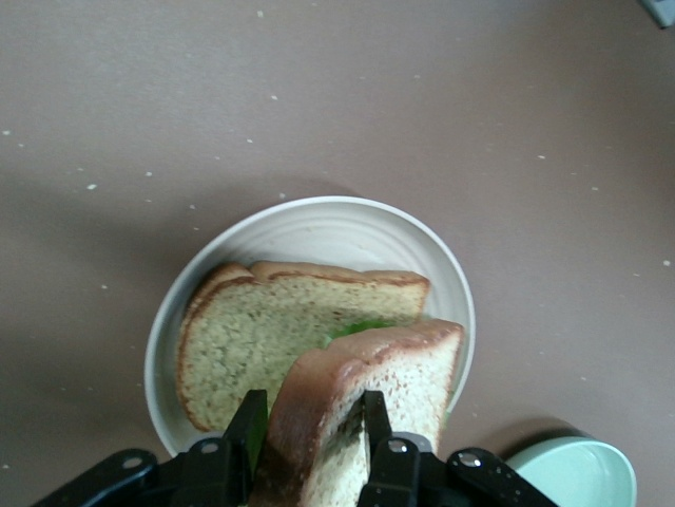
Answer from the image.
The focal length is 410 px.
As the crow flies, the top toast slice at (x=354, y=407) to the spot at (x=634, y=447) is 42.5 cm.
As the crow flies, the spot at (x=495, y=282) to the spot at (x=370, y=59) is 18.0 cm.
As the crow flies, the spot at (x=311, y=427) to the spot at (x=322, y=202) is 11.9 cm.
